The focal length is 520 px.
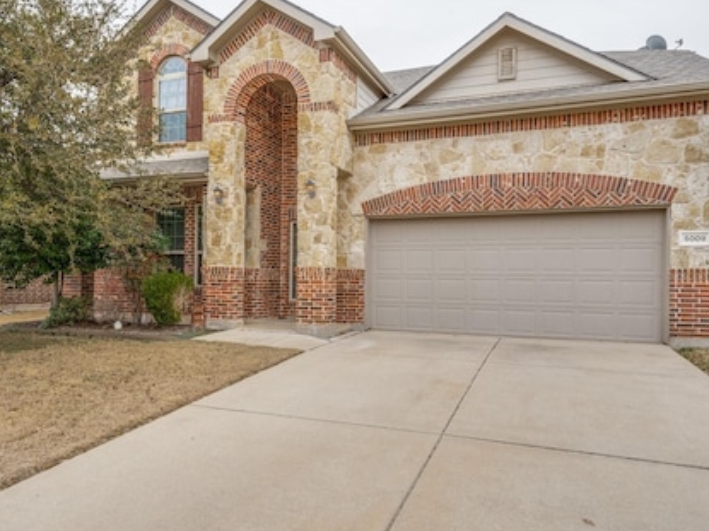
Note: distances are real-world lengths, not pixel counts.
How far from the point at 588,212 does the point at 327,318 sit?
4868 millimetres

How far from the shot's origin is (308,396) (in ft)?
17.6

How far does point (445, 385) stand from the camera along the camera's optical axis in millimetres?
5909

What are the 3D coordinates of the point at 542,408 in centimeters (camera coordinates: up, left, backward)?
(-136, -176, -507)

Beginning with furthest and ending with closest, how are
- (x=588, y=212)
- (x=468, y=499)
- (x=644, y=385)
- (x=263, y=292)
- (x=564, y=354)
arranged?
(x=263, y=292), (x=588, y=212), (x=564, y=354), (x=644, y=385), (x=468, y=499)

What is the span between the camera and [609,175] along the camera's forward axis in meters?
9.08

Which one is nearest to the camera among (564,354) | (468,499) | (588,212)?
(468,499)

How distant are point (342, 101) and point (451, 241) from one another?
333 cm

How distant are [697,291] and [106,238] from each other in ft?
30.6

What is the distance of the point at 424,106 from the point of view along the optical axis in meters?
10.2

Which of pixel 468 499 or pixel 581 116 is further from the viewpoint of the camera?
pixel 581 116

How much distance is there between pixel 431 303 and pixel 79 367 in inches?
243

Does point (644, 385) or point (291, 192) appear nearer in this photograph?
point (644, 385)

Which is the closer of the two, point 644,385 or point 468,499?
point 468,499

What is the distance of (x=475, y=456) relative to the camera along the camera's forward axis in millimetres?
3837

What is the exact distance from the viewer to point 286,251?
1157 centimetres

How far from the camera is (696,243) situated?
28.6 feet

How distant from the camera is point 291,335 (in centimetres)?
925

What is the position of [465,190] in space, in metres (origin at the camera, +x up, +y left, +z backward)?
(1.36, -1.99, -9.72)

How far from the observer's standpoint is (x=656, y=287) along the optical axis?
9.05 m

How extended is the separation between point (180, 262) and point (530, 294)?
7.27 meters

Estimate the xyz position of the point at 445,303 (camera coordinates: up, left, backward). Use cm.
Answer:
(-71, -167, -999)

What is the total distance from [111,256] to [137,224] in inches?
88.5
